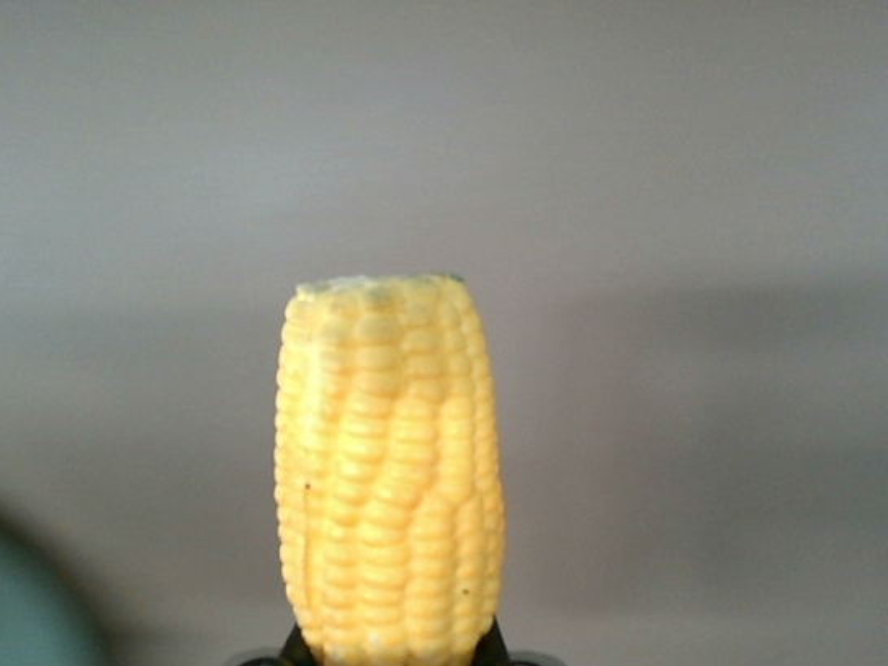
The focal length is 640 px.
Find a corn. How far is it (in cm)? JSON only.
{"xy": [386, 437], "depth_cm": 11.2}
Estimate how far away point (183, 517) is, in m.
0.36
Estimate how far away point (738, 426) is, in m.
0.30
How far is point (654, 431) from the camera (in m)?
0.30
